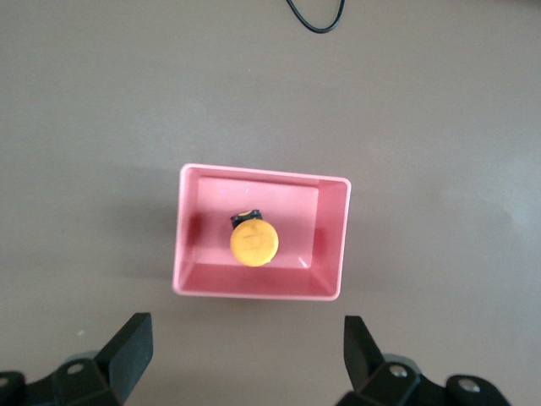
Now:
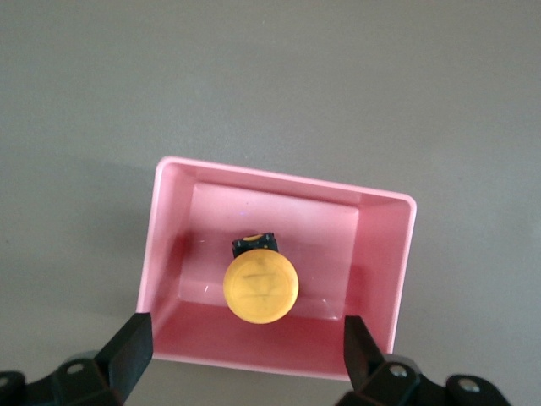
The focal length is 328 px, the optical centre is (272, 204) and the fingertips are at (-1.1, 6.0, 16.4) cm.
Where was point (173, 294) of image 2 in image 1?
[190, 259]
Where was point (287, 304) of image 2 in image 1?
[272, 252]
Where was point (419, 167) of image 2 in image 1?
[360, 155]
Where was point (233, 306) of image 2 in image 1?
[238, 256]
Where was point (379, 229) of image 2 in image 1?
[331, 202]
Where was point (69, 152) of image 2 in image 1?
[103, 161]
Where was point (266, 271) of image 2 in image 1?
[257, 232]
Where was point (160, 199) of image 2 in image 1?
[184, 192]
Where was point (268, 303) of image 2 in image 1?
[259, 252]
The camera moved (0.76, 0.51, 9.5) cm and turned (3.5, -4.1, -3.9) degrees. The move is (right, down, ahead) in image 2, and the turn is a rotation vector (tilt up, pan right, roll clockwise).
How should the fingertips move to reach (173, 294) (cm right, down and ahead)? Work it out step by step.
In image 1: (190, 259)
Lens distortion: small
Corrected for the turn = (190, 259) rotated by (-3.5, 4.1, 3.9) degrees = (210, 274)
Shift in x = 210 - 173 = 37 px
Pixels from centre = 210 - 272 = -62 px
Depth = (focal length × move right - pixels from centre × move ahead) / shift = (328 × 0.76 - (-62) × 9.5) / 37 = (249.28 - (-589)) / 37 = 838.28 / 37 = 22.7 cm
Right of the camera = (x - centre x) × depth / focal length = (173 - 272) × 22.7 / 328 = -6.9 cm
Down from the camera = (y - centre y) × depth / focal length = (294 - 204) × 22.7 / 328 = 6.2 cm
Offset = (right, down, depth) - fingertips = (-6.9, 6.2, 22.7) - (-1.1, 6.0, 16.4) = (-5.8, 0.2, 6.3) cm
Between the fingers? no
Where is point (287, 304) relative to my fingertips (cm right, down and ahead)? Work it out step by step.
In image 1: (272, 252)
Lens distortion: small
Corrected for the turn = (272, 252) rotated by (-3.5, 4.1, 3.9) degrees = (292, 273)
Shift in y = 273 - 304 = -31 px
Pixels from centre = 273 - 204 = 69 px
Depth = (focal length × move down - pixels from centre × move ahead) / shift = (328 × 0.51 - 69 × 9.5) / (-31) = (167.28 - 655.5) / (-31) = -488.22 / (-31) = 15.7 cm
Right of the camera = (x - centre x) × depth / focal length = (287 - 272) × 15.7 / 328 = 0.7 cm
Down from the camera = (y - centre y) × depth / focal length = (304 - 204) × 15.7 / 328 = 4.8 cm
Offset = (right, down, depth) - fingertips = (0.7, 4.8, 15.7) - (-1.1, 6.0, 16.4) = (1.8, -1.2, -0.7) cm
Between the fingers? maybe
